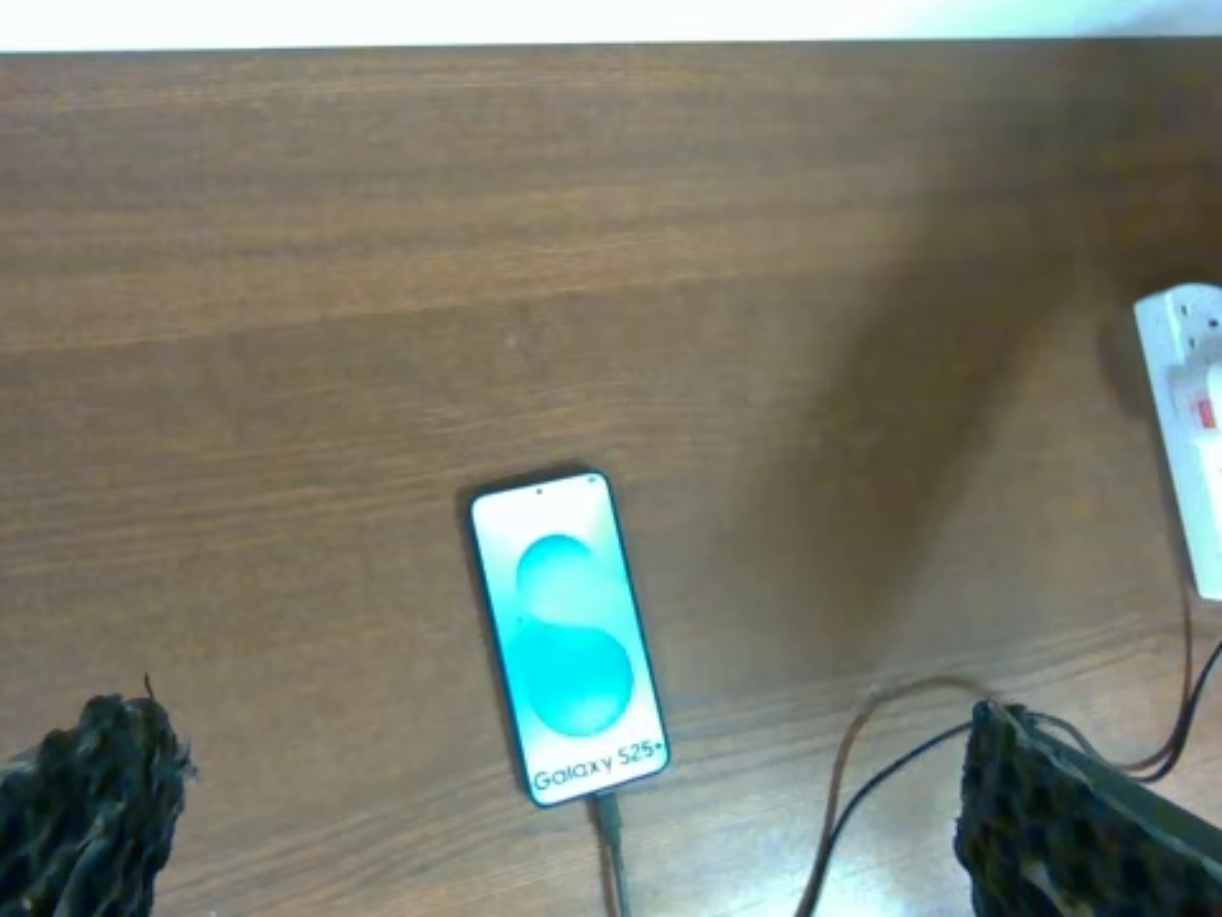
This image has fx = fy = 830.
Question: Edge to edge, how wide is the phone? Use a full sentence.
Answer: From the image, the width of the phone is estimated at 75 mm.

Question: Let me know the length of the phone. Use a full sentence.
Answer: The actual length of the phone is close to 158 mm.

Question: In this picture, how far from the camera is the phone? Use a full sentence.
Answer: The phone lies at roughly 415 mm from the camera.

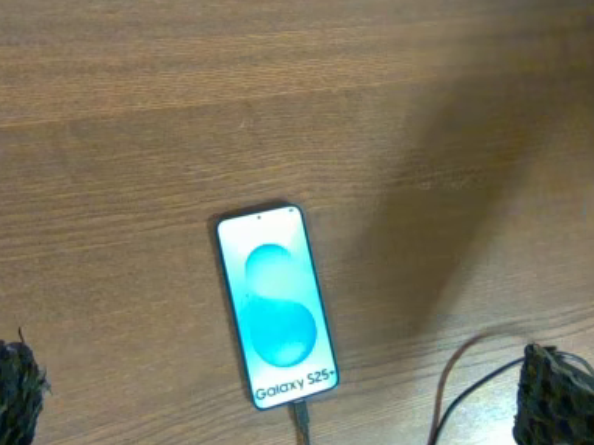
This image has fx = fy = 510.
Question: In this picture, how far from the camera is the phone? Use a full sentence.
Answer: The phone lies at roughly 417 mm from the camera.

